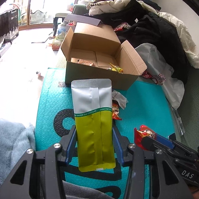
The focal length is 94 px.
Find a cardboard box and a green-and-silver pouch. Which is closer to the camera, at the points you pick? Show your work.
Cardboard box: pixel (99, 61), depth ≈ 38.1 cm
Green-and-silver pouch: pixel (92, 116), depth ≈ 10.9 cm
Comparison: 10.9 < 38.1
Answer: green-and-silver pouch
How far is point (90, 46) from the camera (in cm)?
39.4
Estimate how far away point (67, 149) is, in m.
0.074
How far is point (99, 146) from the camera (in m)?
0.107
